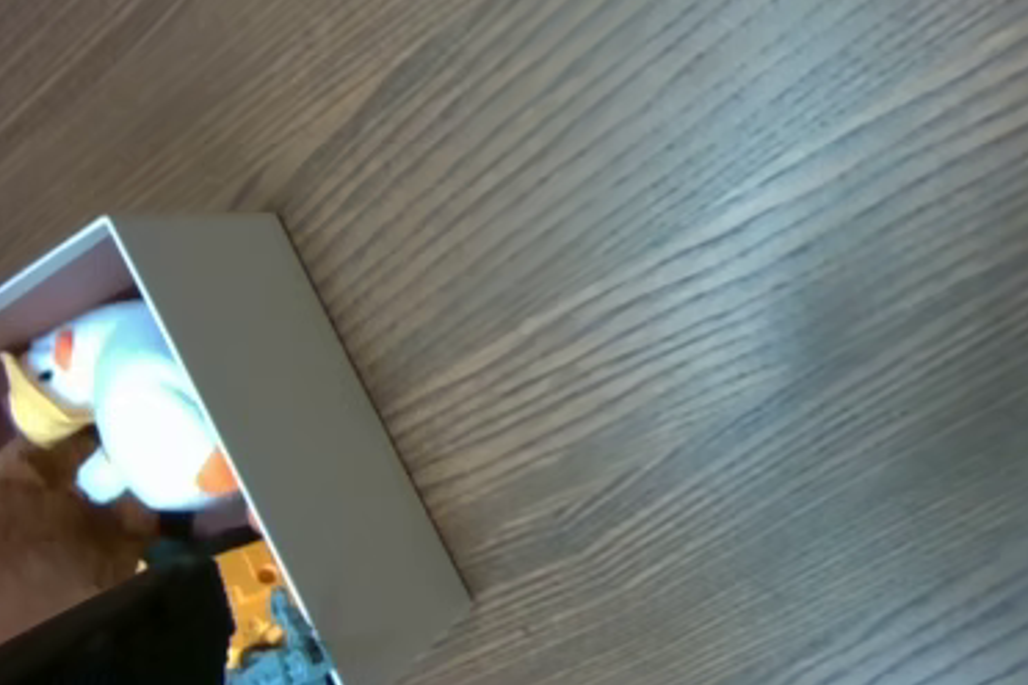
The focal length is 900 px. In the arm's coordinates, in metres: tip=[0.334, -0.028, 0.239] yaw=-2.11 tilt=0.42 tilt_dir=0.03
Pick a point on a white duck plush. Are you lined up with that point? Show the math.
White duck plush: pixel (98, 374)
Where the gripper would land: (797, 323)
Gap right in the image: about -0.267 m
Gap up in the image: about -0.022 m
Image right, in the arm's axes = (cos(yaw), sin(yaw)) = (cos(-2.11), sin(-2.11)) = (-0.513, -0.858)
Image up, in the arm's axes = (-sin(yaw), cos(yaw)) = (0.858, -0.513)
Move = gap right * image right + gap up * image up = -0.267 * (-0.513, -0.858) + (-0.022) * (0.858, -0.513) = (0.118, 0.240) m
Target = tip + move = (0.334, -0.028) + (0.118, 0.240) = (0.452, 0.212) m
Distance to move = sqrt(0.118^2 + 0.240^2) = 0.267 m
Lined up (within 0.02 m)? 0.267 >= 0.02, so no
